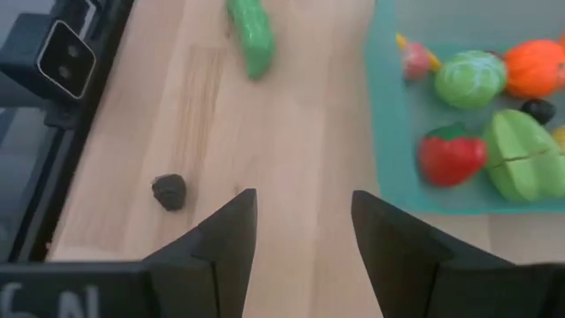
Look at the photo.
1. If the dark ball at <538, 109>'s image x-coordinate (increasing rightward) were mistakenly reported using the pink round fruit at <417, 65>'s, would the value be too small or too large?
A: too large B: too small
B
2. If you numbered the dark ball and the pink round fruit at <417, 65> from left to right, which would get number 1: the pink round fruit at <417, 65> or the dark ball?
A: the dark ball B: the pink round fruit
B
